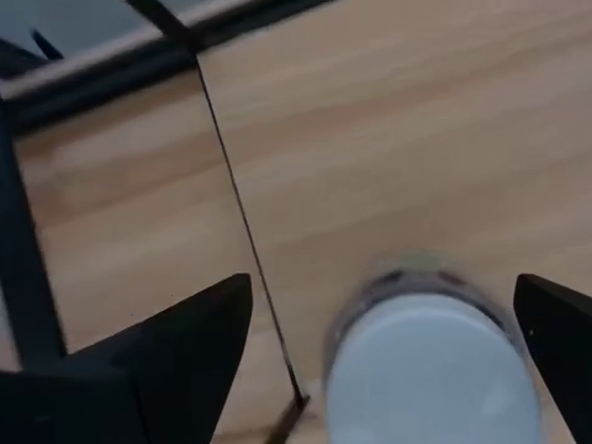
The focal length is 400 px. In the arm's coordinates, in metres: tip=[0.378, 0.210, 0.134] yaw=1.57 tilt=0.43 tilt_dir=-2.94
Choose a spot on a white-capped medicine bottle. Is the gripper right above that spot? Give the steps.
White-capped medicine bottle: at (431, 363)
Going straight down, the gripper lands at: (389, 295)
Gap right in the picture: about 0.009 m
Gap up in the picture: about -0.013 m
Picture right, in the arm's axes = (cos(yaw), sin(yaw)) = (cos(1.57), sin(1.57)) = (0.001, 1.000)
Picture up, in the arm's axes = (-sin(yaw), cos(yaw)) = (-1.000, 0.001)
Move = gap right * picture right + gap up * picture up = 0.009 * (0.001, 1.000) + (-0.013) * (-1.000, 0.001) = (0.013, 0.009) m
New position = tip + move = (0.378, 0.210) + (0.013, 0.009) = (0.391, 0.219) m
Distance to move = sqrt(0.013^2 + 0.009^2) = 0.016 m
Lined up (within 0.02 m)? 0.016 < 0.02, so yes
